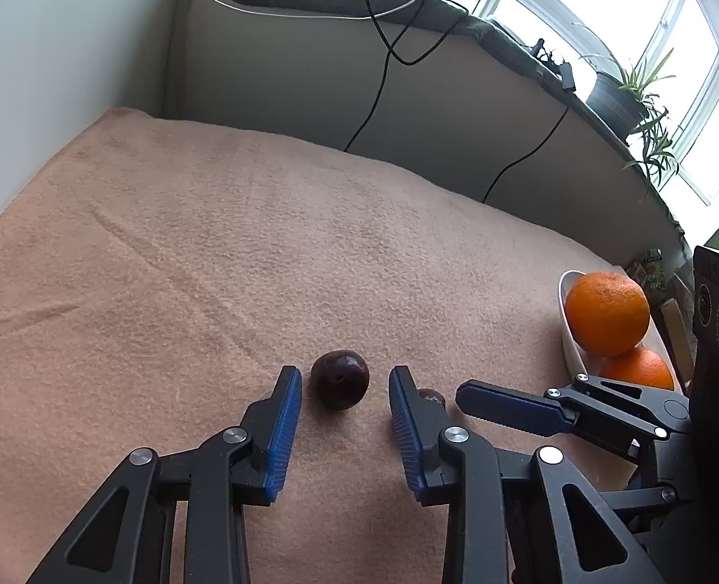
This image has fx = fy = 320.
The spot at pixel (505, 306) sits 21.9 cm from the camera.
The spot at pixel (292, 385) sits 10.5 cm from the camera.
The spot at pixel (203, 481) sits 5.7 cm from the camera.
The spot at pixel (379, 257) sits 19.7 cm from the camera.
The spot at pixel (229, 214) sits 17.0 cm from the camera.
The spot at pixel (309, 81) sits 31.8 cm from the camera.
